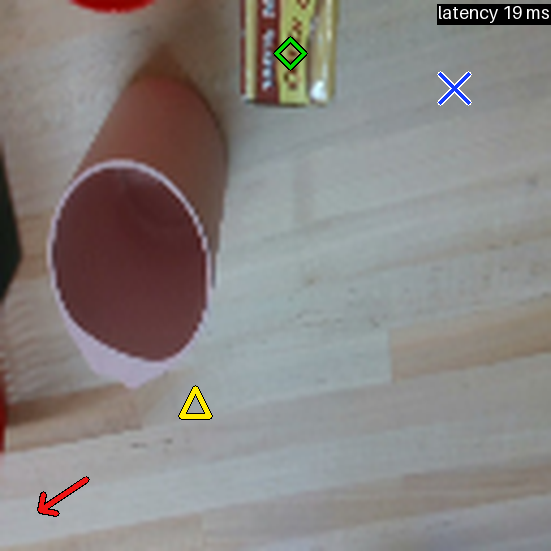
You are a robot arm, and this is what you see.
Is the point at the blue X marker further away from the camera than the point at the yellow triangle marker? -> No
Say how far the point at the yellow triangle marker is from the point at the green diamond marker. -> About 24.1 cm
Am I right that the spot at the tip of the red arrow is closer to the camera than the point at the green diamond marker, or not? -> No
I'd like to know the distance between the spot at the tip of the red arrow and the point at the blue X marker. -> About 37.4 cm
